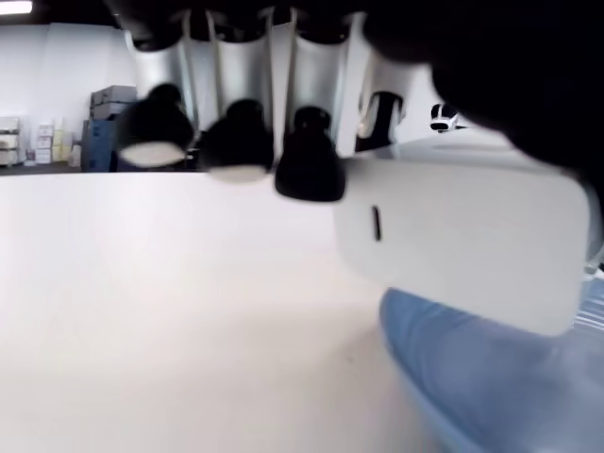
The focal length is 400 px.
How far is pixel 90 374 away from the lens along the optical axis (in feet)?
0.299

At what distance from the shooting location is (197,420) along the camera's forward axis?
8.4 centimetres

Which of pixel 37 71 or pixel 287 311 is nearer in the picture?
pixel 287 311

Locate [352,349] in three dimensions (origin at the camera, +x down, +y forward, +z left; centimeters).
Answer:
(4.1, 12.8, -1.7)

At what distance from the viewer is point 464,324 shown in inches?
5.62

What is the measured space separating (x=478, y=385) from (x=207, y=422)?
8.1 centimetres

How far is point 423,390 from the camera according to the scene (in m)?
0.104

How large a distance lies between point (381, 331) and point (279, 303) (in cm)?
4.3

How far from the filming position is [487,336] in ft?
0.438

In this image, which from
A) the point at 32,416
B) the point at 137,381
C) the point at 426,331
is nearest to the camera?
the point at 32,416

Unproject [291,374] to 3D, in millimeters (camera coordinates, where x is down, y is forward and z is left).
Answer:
(43, 110, 3)

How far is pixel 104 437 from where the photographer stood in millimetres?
69

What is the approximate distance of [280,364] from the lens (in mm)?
115

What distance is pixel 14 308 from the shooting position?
0.368 feet

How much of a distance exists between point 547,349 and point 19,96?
17.522 feet

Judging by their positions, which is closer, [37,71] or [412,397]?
[412,397]

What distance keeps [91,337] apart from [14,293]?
5.2 cm

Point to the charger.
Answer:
[472,237]
